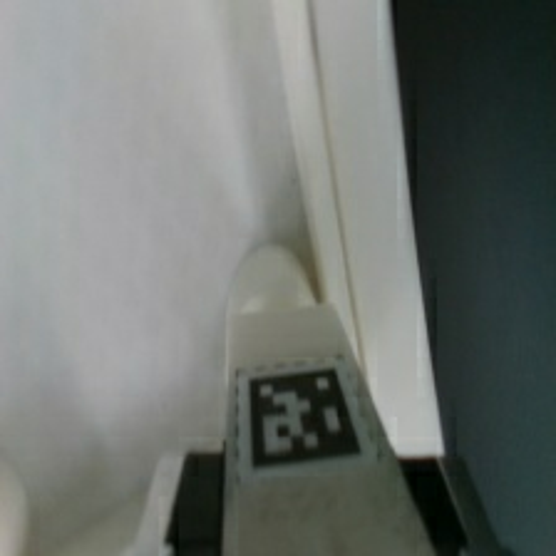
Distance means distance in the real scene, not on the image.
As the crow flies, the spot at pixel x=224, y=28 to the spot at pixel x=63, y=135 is 2.2 in.
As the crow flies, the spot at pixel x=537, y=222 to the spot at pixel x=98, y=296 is 6.7 in.
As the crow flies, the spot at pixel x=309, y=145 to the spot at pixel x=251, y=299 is 1.4 in.
